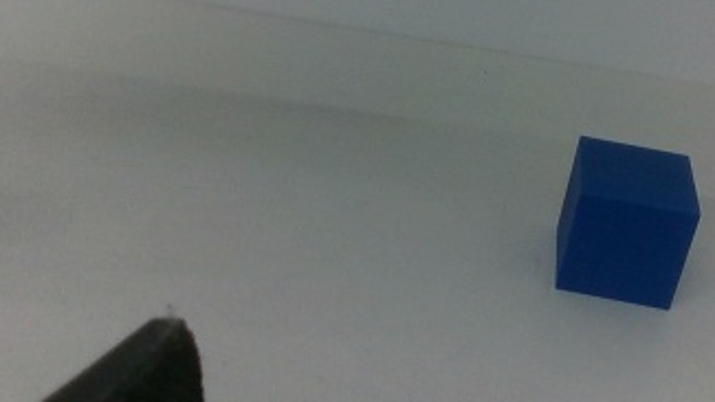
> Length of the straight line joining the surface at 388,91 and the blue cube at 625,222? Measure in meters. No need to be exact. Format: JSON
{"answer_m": 0.21}
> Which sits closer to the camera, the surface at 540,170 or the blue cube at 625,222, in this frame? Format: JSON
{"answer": "blue cube at 625,222"}
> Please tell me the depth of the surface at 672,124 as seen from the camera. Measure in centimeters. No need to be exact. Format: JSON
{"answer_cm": 58}
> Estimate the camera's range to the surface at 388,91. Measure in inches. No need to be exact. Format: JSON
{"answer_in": 22}
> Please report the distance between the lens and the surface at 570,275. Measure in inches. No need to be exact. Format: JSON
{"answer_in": 17}
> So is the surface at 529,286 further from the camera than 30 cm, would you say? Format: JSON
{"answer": true}
